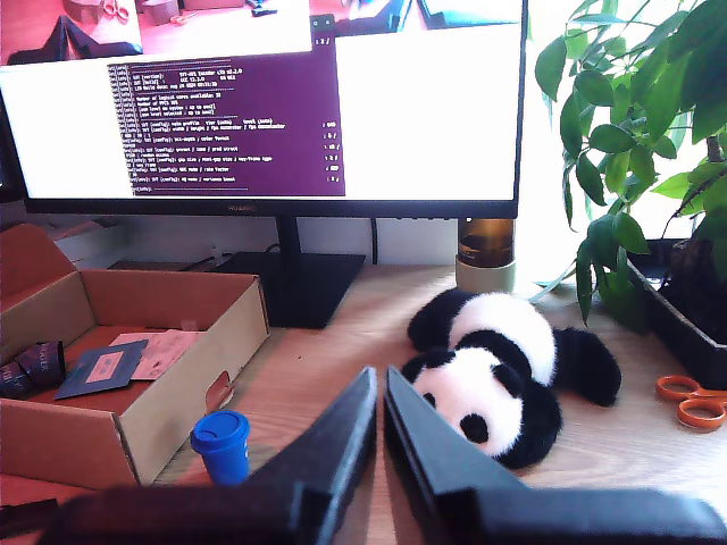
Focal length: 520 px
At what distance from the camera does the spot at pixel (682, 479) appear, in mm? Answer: 324 millimeters
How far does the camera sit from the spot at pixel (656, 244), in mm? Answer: 559 millimeters
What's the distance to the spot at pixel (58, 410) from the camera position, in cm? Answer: 32.2 centimeters
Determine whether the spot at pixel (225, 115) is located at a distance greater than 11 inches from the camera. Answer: yes
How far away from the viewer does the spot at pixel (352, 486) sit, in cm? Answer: 8.8 centimeters
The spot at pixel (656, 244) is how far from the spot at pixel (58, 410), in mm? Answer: 566 millimeters
